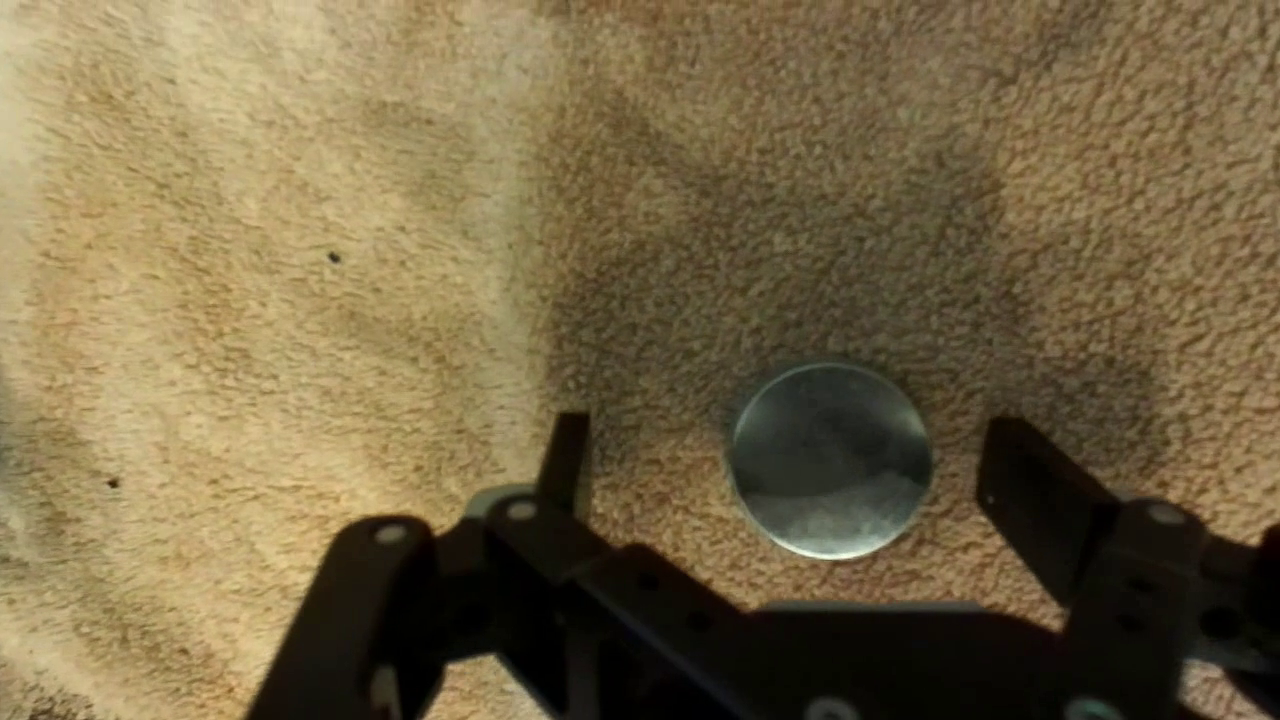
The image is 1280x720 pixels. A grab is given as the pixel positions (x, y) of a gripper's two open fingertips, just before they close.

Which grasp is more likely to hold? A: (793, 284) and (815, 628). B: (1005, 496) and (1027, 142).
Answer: A

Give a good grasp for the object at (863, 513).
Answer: [[692, 508], [967, 401]]

